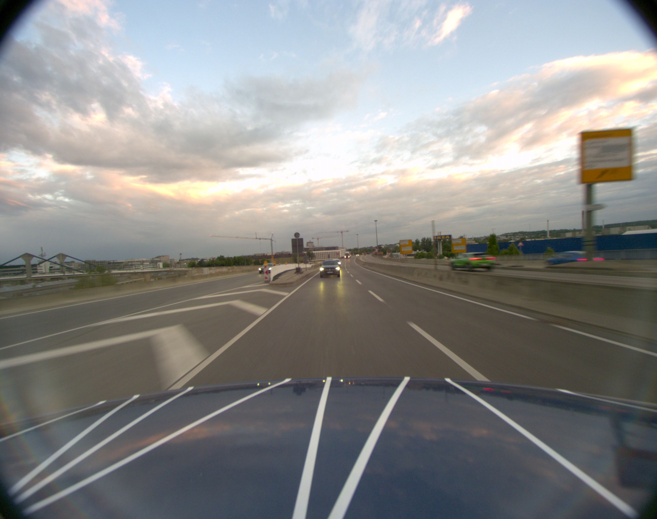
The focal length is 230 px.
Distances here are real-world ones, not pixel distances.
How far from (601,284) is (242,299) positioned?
56.2 ft

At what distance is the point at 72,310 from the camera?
939 centimetres

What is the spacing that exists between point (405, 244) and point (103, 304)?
184 ft

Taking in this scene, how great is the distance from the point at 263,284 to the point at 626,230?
123 meters

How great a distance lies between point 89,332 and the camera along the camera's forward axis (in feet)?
20.1

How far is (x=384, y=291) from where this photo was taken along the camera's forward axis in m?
12.5

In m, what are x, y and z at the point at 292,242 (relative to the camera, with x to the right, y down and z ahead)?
(-3.88, -2.01, 23.98)

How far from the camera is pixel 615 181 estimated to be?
1335cm

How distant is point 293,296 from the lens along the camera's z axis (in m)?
11.0

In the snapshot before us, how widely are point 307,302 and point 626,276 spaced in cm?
1623

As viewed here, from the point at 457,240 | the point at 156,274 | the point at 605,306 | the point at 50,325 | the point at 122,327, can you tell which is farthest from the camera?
the point at 457,240

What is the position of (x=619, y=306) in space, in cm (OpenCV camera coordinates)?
(591, 90, 471)

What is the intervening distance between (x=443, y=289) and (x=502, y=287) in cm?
371

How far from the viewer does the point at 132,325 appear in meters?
6.66

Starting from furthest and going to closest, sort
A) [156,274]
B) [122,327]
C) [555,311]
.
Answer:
[156,274]
[122,327]
[555,311]

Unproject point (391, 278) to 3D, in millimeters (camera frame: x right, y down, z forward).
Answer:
(5359, 1471, 20075)

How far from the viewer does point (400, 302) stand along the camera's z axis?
9.27 m

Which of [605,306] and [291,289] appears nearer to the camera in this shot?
[605,306]

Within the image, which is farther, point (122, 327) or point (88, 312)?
point (88, 312)

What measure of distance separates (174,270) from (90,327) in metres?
17.5

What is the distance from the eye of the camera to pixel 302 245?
24.0 metres

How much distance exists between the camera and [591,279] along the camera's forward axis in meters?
13.0

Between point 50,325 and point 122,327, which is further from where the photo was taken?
point 50,325
